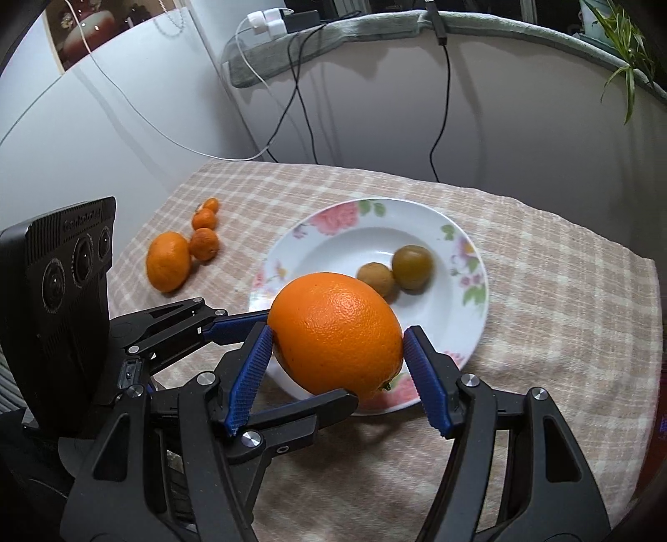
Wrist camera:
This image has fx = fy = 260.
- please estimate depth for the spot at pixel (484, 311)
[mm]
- ~141 millimetres.
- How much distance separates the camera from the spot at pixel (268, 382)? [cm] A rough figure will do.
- ~18 centimetres.
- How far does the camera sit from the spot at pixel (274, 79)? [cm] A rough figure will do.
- ~40 centimetres.
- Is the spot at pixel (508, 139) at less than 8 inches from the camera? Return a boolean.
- False
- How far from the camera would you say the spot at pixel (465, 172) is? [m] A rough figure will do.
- ~0.38 metres.
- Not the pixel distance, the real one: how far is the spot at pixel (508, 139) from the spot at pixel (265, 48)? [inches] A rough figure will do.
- ~18 inches.
